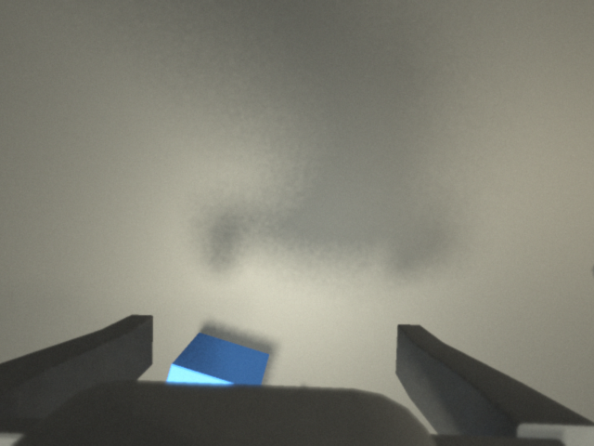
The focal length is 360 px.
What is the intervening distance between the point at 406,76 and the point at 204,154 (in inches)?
5.31

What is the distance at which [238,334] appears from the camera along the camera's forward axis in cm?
23.7

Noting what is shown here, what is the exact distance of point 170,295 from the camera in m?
0.237

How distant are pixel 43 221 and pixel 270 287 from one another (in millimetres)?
154

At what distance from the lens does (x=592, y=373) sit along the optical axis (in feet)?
0.752

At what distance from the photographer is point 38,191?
23.6 centimetres

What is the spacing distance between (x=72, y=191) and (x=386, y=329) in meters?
0.221

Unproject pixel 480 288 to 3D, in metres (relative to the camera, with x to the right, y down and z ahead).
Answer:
(0.116, 0.041, 0.229)

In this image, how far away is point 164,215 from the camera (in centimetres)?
23.4

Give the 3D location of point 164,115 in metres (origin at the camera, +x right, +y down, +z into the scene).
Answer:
(-0.084, -0.068, 0.231)

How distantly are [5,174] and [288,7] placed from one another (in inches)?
8.27

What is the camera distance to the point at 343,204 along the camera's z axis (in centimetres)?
23.0

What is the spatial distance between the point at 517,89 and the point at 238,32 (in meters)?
0.175

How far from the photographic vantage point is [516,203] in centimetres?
22.5

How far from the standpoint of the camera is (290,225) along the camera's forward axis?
23.1 centimetres

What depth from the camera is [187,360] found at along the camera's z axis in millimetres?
199

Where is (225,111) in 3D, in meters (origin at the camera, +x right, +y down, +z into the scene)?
(-0.045, -0.070, 0.229)

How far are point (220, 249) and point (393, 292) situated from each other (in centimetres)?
11.4
